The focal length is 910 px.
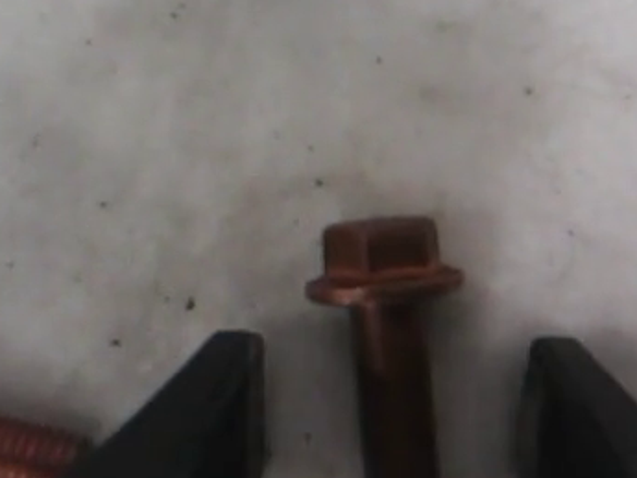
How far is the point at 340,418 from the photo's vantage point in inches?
4.96

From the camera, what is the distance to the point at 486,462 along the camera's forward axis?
124 millimetres

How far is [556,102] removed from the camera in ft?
0.400

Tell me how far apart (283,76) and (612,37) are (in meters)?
0.046

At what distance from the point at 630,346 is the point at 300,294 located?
1.78 inches

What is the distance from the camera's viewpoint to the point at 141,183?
127mm

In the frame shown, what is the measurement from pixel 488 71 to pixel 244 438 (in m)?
0.057

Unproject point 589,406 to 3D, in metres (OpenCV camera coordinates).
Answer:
(0.029, 0.018, 0.096)

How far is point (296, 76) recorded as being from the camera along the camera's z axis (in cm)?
12.5

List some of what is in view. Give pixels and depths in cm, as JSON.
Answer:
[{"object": "copper bolt", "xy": [383, 268], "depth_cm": 11.0}]

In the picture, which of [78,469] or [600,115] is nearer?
[78,469]

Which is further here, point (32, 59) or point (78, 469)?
point (32, 59)

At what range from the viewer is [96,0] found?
0.416ft

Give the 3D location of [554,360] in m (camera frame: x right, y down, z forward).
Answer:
(0.028, 0.014, 0.108)

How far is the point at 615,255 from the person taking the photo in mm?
122

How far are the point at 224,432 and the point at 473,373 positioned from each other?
0.133 ft

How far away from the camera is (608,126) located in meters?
0.121
